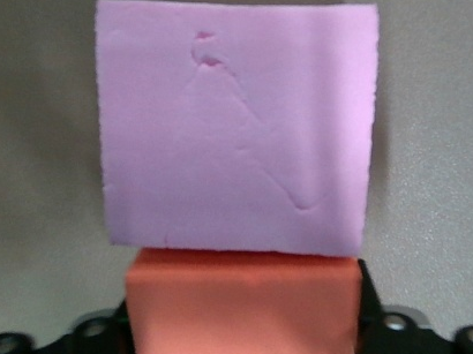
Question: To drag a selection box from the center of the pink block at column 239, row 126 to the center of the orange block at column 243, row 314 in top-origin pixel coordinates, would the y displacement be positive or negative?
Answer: positive

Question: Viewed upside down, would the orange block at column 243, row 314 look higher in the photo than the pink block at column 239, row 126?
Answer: yes

